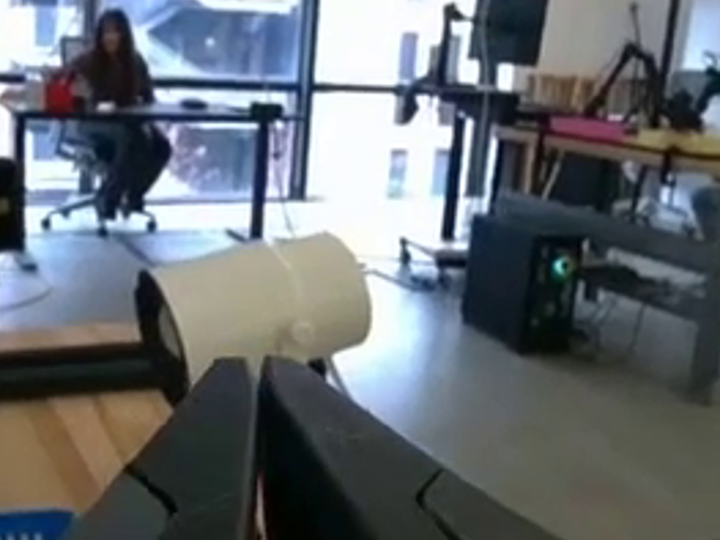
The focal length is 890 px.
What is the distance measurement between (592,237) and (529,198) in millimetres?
357

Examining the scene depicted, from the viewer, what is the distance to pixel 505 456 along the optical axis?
262.7cm

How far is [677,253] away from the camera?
11.158 feet

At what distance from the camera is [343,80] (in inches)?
196.07

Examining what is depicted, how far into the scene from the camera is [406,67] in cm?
511.0

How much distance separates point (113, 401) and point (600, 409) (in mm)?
2536

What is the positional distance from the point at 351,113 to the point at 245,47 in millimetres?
710

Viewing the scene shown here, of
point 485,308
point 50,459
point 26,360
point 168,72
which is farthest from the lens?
point 168,72

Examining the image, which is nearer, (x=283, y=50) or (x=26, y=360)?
(x=26, y=360)

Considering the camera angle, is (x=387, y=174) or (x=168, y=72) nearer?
(x=168, y=72)

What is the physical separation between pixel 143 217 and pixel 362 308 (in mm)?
3875

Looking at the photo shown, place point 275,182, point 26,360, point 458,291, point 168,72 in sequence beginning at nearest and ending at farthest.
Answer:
point 26,360
point 458,291
point 168,72
point 275,182

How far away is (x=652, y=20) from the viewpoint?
4.770 m

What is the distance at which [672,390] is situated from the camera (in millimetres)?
3313

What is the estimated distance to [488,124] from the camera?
4021mm

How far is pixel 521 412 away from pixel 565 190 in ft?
4.419

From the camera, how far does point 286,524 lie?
0.090 meters

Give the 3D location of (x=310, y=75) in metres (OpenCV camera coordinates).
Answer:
(-0.277, -1.055, 4.882)

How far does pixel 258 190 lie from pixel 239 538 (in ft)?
15.189

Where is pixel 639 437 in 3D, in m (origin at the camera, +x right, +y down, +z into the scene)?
(0.810, 0.496, 2.875)

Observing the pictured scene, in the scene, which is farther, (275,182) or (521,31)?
(275,182)

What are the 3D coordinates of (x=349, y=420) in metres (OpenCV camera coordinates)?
(-0.001, 0.015, 0.088)

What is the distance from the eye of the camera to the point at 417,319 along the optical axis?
3821 mm
